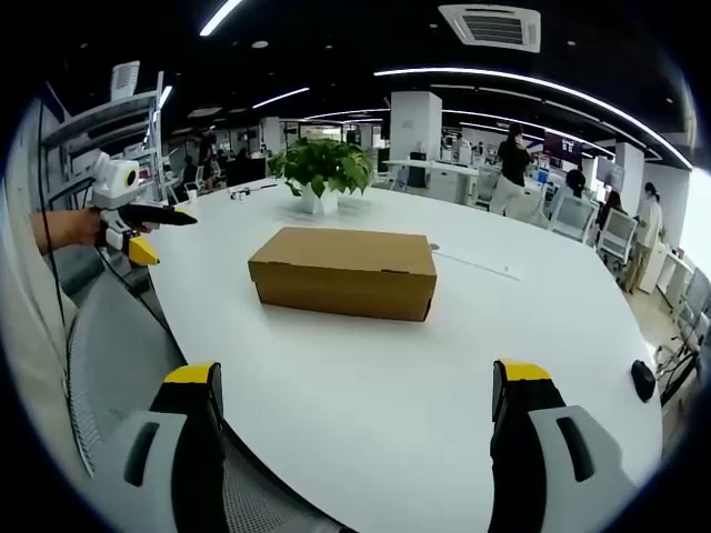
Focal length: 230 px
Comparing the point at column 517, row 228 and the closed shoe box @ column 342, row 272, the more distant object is the point at column 517, row 228.
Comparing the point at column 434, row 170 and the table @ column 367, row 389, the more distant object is the point at column 434, row 170.
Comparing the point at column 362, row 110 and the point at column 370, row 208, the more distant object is the point at column 362, row 110.
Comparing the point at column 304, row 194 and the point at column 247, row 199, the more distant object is the point at column 247, row 199.
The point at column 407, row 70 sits 317 centimeters from the camera.
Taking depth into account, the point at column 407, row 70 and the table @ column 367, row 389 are 480 centimeters apart.
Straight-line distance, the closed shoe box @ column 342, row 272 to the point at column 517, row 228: 83 centimeters.
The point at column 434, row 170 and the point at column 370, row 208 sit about 252 centimeters from each other.
